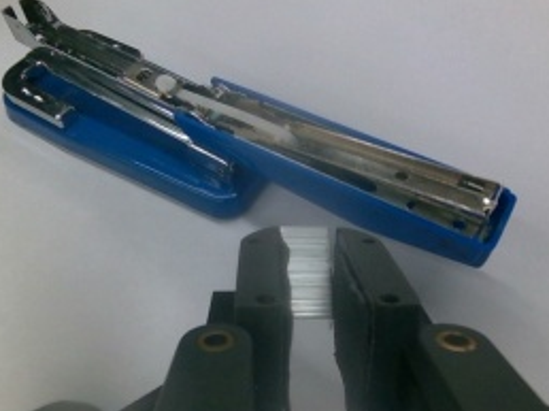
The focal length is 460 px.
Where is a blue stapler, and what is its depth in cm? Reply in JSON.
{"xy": [211, 139], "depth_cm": 16.5}
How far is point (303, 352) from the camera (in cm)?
14.8
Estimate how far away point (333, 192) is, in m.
0.147
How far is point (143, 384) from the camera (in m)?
0.145
